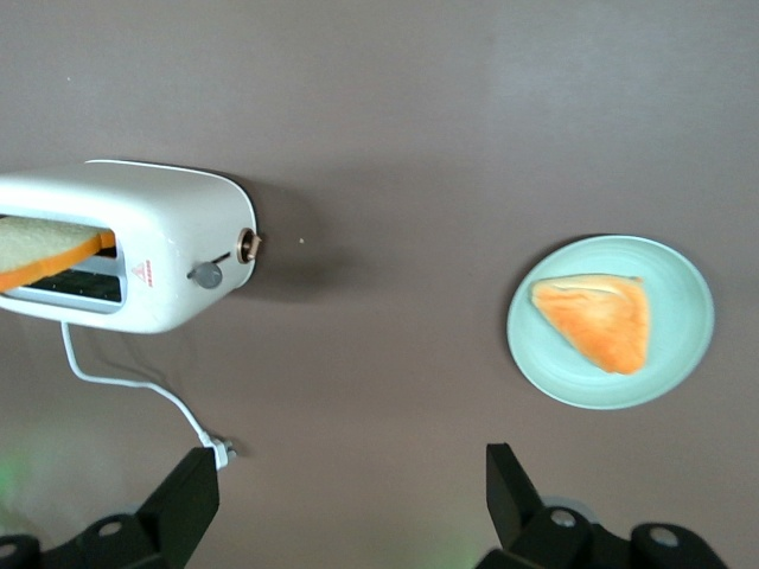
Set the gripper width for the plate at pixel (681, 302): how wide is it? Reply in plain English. From the image, the width of the plate at pixel (681, 302) is estimated at 20.4 cm.
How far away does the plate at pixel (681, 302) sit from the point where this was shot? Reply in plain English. The range from the camera to the plate at pixel (681, 302) is 46.6 cm.
